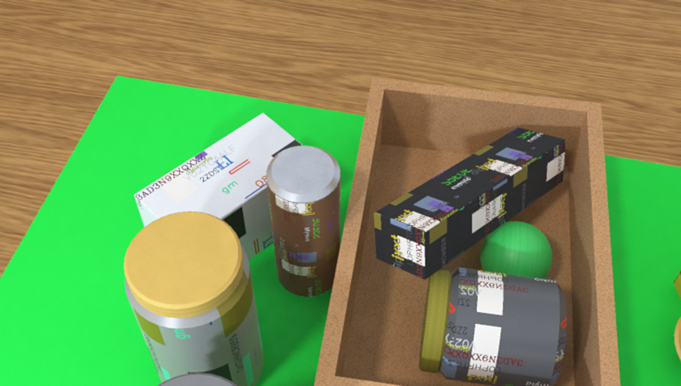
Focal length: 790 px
Between the ball @ x=516, y=251 and the jar @ x=194, y=298, the lens is nearest to the jar.
Of the two, the spot at pixel x=550, y=221 and the box @ x=467, y=202, the farther is the spot at pixel x=550, y=221.
The scene depth at the spot at pixel x=154, y=281 is 48.3 cm.
Checking the spot at pixel x=487, y=323 against the spot at pixel x=408, y=88, the farther from the camera turns out to be the spot at pixel x=408, y=88.
The estimated depth of the spot at pixel x=577, y=327 from the camera is 61.5 cm.
A string stretched from the spot at pixel x=487, y=323 to the box @ x=467, y=202 would measure 9.2 cm.
The estimated depth of the spot at pixel x=427, y=98 from the camera is 69.6 cm.
